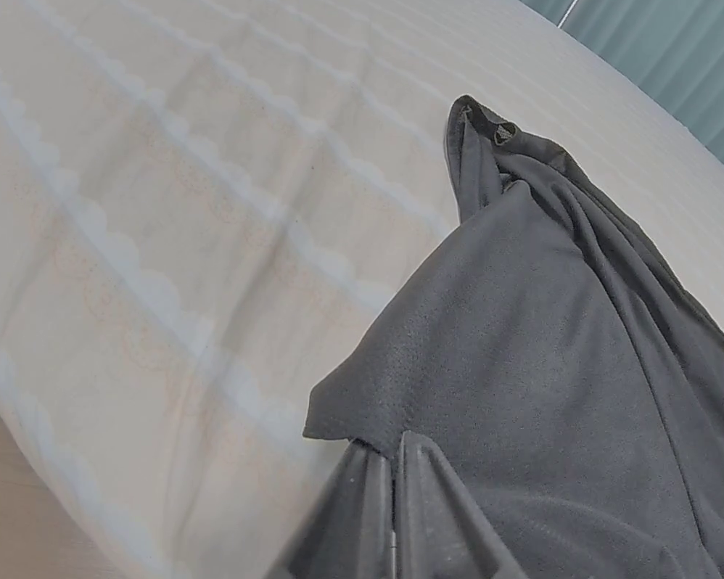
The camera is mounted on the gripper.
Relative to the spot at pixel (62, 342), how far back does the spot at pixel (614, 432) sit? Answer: About 0.043 m
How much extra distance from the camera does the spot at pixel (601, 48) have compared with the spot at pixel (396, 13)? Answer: About 0.660 m
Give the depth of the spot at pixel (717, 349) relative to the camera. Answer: About 0.261 m
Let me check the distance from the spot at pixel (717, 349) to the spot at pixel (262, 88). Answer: About 0.459 m
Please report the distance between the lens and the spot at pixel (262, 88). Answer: About 0.258 m
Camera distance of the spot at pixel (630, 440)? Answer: About 0.180 m
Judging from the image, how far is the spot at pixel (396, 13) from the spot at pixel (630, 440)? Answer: About 0.562 m
